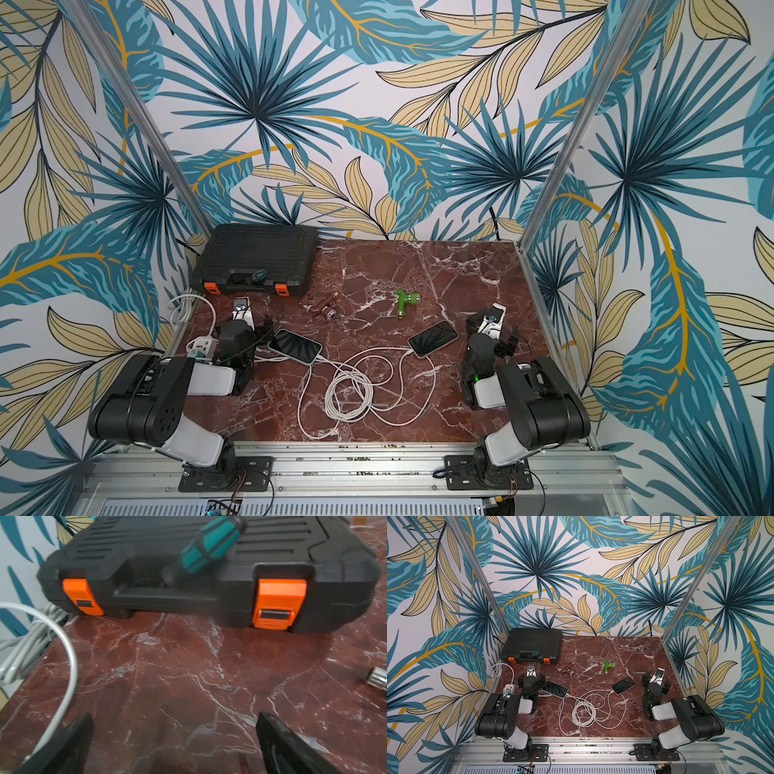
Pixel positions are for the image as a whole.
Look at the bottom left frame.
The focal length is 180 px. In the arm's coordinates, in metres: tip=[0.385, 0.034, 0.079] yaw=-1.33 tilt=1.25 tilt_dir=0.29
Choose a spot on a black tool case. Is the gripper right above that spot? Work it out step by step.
Black tool case: at (154, 519)
Going straight down, the gripper lands at: (185, 749)
Offset right in the picture ≈ -0.028 m
Offset up in the picture ≈ 0.260 m
Picture right, in the arm's axes = (cos(yaw), sin(yaw)) = (cos(-1.33), sin(-1.33)) = (0.238, -0.971)
Picture up, in the arm's axes = (-sin(yaw), cos(yaw)) = (0.971, 0.238)
Move = offset right · picture right + offset up · picture up = -0.028 · (0.238, -0.971) + 0.260 · (0.971, 0.238) = (0.246, 0.089) m
New position = tip + move = (0.385, 0.034) + (0.246, 0.089) = (0.631, 0.123) m
Distance to move = √(0.246² + 0.089²) = 0.262 m
Lined up (within 0.02 m)? 0.262 ≥ 0.02, so no
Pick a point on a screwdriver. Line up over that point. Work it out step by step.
Screwdriver: at (212, 543)
Going straight down, the gripper lands at: (185, 749)
Offset right in the picture ≈ 0.038 m
Offset up in the picture ≈ 0.119 m
Picture right, in the arm's axes = (cos(yaw), sin(yaw)) = (cos(-1.33), sin(-1.33)) = (0.238, -0.971)
Picture up, in the arm's axes = (-sin(yaw), cos(yaw)) = (0.971, 0.238)
Move = offset right · picture right + offset up · picture up = 0.038 · (0.238, -0.971) + 0.119 · (0.971, 0.238) = (0.125, -0.009) m
New position = tip + move = (0.385, 0.034) + (0.125, -0.009) = (0.510, 0.025) m
Distance to move = √(0.125² + (-0.009)²) = 0.125 m
Already lined up (within 0.02 m)? 0.125 ≥ 0.02, so no
